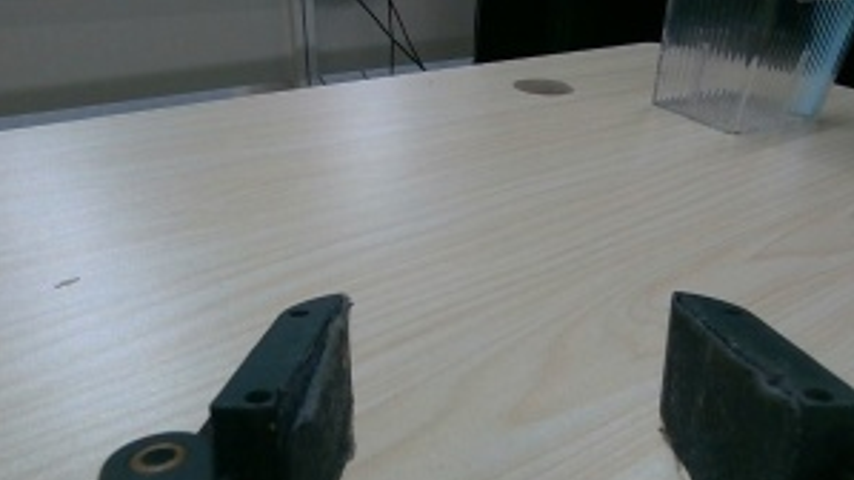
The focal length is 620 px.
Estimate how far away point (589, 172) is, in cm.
35.1
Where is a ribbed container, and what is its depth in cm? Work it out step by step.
Pixel: (764, 10)
Endpoints: (664, 42), (846, 42)
Size in pixels = 846 - 664 = 182 px
Actual size ≈ 11.9 cm
Depth = focal length * actual size / size in pixels = 620 * 11.9 / 182 = 40.5 cm
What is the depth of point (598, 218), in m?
0.304
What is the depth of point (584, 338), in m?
0.224
